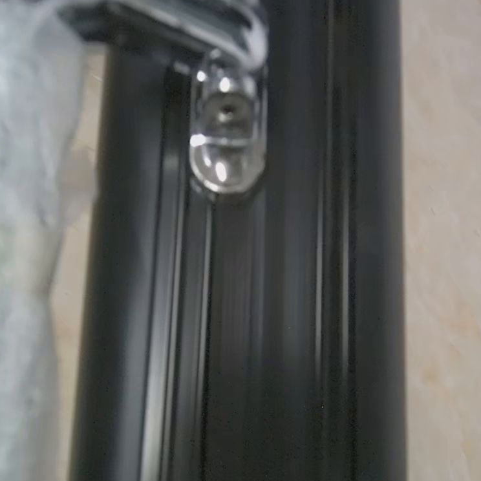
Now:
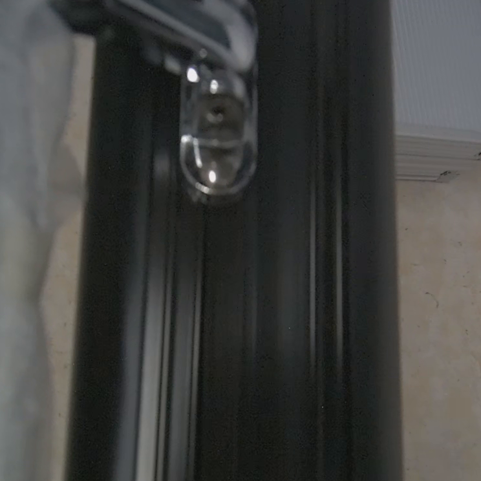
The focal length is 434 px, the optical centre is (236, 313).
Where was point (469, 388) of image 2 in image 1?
hidden
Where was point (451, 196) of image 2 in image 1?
hidden
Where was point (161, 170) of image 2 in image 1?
moved
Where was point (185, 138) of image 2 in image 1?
moved
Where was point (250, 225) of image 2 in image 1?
moved
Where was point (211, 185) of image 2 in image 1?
moved
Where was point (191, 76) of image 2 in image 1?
moved
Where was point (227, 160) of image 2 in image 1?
moved
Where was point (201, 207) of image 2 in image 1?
moved
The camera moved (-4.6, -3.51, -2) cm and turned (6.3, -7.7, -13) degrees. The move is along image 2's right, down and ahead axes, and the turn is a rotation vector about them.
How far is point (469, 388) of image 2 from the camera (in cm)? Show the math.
In image 1: hidden, so can't triangulate
Depth: about 35.2 cm
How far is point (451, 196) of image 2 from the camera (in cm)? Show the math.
In image 1: hidden, so can't triangulate
Depth: about 37.1 cm
